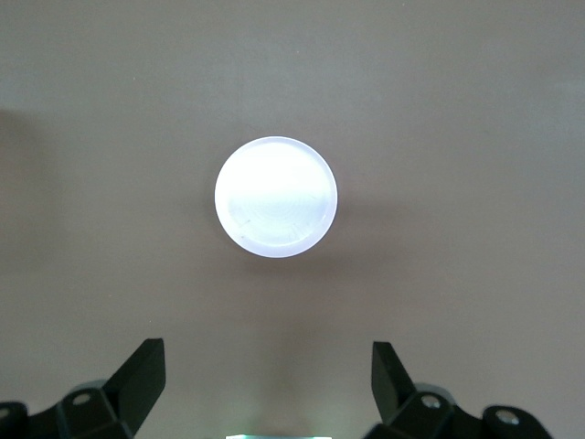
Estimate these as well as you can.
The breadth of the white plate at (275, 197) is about 18.6 cm.
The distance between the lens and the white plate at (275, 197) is 54.7 cm.
